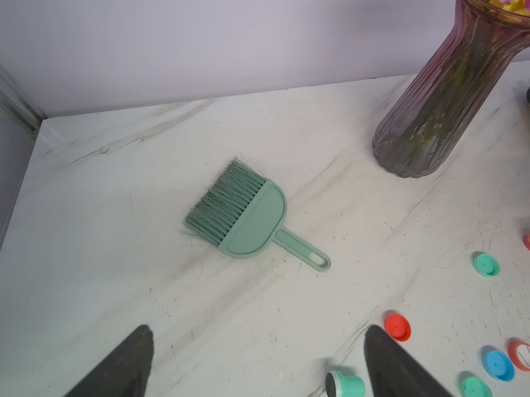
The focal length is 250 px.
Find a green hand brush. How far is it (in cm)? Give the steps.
Pixel: (236, 217)
Endpoints: (207, 192), (328, 268)
Apparent size = √((328 - 207)² + (268 - 192)²) = 143 px
Actual size ≈ 19.2 cm
Distance = focal length · actual size / apparent size = 250 · 19.2 / 143 = 33.6 cm
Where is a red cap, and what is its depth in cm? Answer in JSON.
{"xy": [397, 325], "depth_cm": 28.7}
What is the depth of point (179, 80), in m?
0.451
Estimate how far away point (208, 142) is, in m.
0.415
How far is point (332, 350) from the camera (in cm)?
27.8
